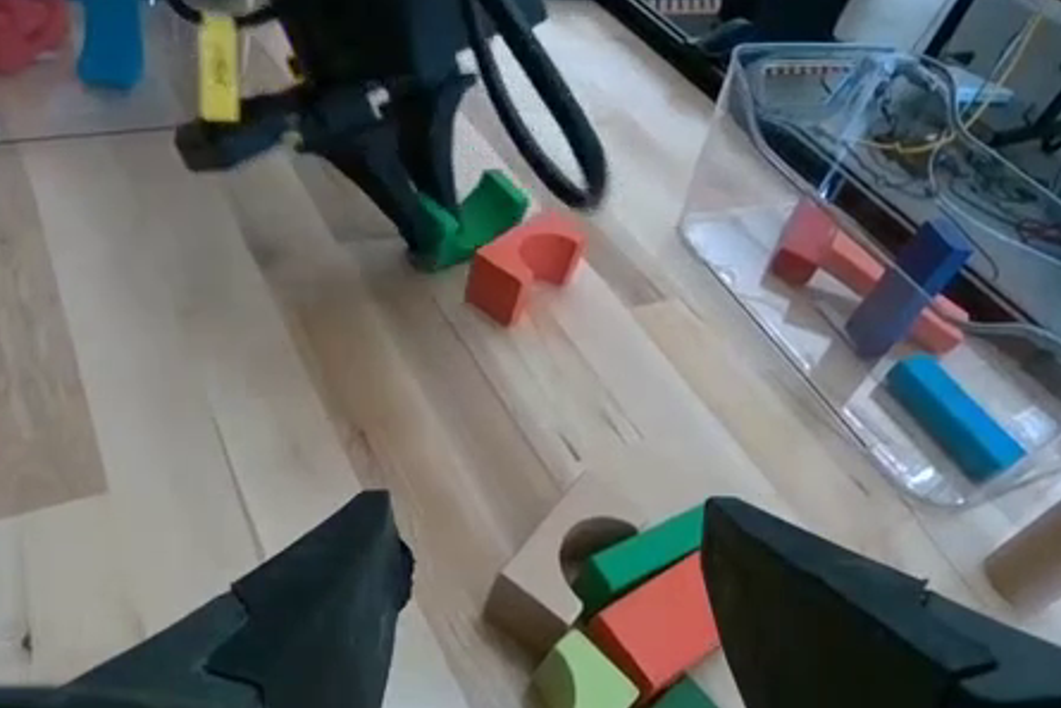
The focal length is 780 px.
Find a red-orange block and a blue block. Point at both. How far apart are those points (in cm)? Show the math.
Red-orange block: at (535, 253), depth ≈ 40.0 cm
Blue block: at (928, 392), depth ≈ 39.8 cm
Difference in the image plane ≈ 21.5 cm
Depth difference = 40.0 − 39.8 = 0.2 cm
Total distance = √(difference in the image plane² + depth difference²) = √(21.5² + 0.2²) = 21.5 cm
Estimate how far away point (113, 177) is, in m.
0.40
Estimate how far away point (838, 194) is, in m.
0.55
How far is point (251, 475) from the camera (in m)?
0.30
